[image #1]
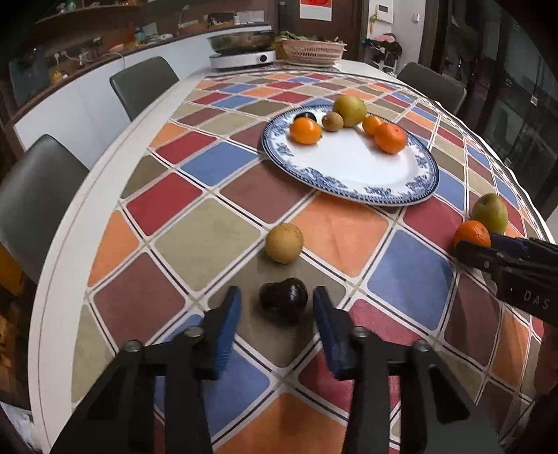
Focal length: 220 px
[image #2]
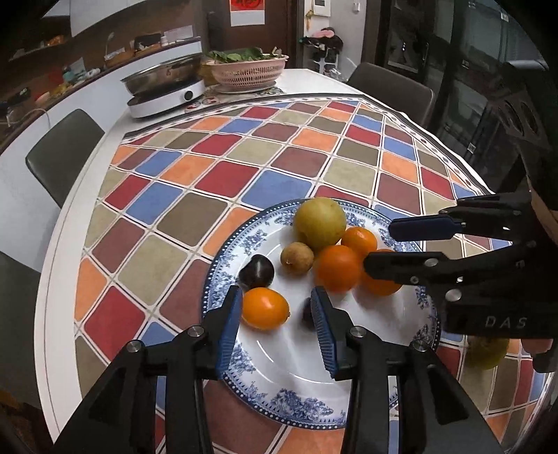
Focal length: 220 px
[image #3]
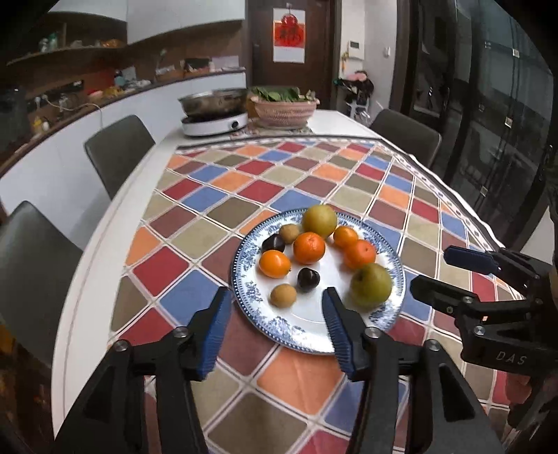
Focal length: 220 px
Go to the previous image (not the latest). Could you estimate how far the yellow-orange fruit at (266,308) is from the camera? The range from the camera to the yellow-orange fruit at (266,308) is 14.5 centimeters.
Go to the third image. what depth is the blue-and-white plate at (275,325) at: The range from the camera to the blue-and-white plate at (275,325) is 20.1 centimeters.
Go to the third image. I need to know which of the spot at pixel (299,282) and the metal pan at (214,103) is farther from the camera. Checking the spot at pixel (299,282) against the metal pan at (214,103), the farther from the camera turns out to be the metal pan at (214,103).
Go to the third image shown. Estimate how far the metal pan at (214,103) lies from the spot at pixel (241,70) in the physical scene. The distance separating the spot at pixel (241,70) and the metal pan at (214,103) is roughly 127.5 centimeters.
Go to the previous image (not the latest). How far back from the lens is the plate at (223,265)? The plate at (223,265) lies at roughly 18.3 centimeters from the camera.
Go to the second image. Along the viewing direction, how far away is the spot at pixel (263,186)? The range from the camera to the spot at pixel (263,186) is 26.1 centimeters.
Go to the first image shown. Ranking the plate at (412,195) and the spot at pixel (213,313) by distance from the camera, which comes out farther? Checking the plate at (412,195) against the spot at pixel (213,313), the farther from the camera turns out to be the plate at (412,195).
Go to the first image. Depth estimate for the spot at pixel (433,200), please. The camera sees the spot at pixel (433,200) at a depth of 18.2 centimeters.
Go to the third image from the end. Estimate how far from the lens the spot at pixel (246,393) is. Looking through the camera, the spot at pixel (246,393) is about 9.8 centimeters away.
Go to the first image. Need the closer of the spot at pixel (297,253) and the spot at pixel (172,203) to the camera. Of the spot at pixel (297,253) and the spot at pixel (172,203), the camera is closer to the spot at pixel (297,253).
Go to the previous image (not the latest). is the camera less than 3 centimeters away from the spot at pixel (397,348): no
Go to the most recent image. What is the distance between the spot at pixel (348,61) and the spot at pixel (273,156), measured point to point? A string stretched from the spot at pixel (348,61) to the spot at pixel (273,156) would measure 206.9 centimeters.
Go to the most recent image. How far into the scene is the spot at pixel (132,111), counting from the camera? The distance from the camera to the spot at pixel (132,111) comes out to 108.5 centimeters.
